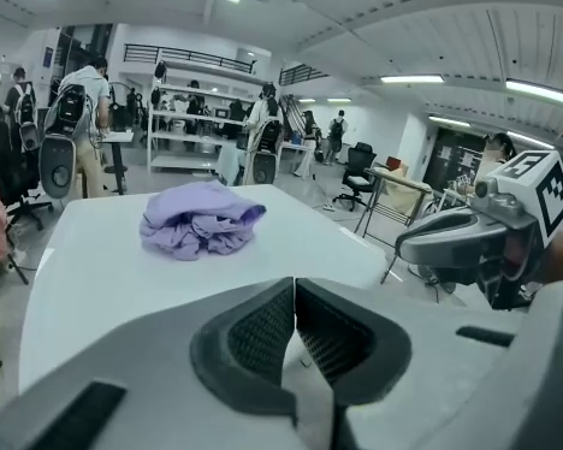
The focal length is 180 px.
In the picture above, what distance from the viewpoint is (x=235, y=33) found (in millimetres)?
2289

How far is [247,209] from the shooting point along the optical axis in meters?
0.395

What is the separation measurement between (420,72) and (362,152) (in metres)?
2.202

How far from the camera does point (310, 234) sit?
53.6 centimetres

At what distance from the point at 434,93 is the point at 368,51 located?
224.6 cm

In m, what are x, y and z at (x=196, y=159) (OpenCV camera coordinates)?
(-1.657, -1.215, 3.192)

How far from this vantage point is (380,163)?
4.816m

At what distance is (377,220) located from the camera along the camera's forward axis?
2.696 m

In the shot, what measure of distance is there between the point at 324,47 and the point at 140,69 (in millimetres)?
7948

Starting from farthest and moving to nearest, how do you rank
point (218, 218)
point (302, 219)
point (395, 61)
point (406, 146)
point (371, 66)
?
point (406, 146) → point (371, 66) → point (395, 61) → point (302, 219) → point (218, 218)

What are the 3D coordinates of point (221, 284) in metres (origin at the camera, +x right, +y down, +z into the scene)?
(-0.109, 0.111, 0.329)

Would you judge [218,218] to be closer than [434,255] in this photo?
No

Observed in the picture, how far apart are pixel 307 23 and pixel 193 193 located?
3.498m

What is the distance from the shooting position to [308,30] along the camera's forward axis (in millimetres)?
2026

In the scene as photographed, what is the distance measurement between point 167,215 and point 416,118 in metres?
6.213

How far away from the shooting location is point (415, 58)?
1.829 meters

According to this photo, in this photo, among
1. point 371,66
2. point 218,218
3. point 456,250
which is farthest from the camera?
point 371,66

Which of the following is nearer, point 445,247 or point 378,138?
point 445,247

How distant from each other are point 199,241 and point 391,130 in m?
5.804

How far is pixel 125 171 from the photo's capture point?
95.26 inches

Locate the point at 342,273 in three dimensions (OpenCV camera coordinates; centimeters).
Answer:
(13.8, 11.5, 40.9)

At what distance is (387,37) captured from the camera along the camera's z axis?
5.187ft

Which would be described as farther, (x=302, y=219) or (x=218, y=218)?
(x=302, y=219)
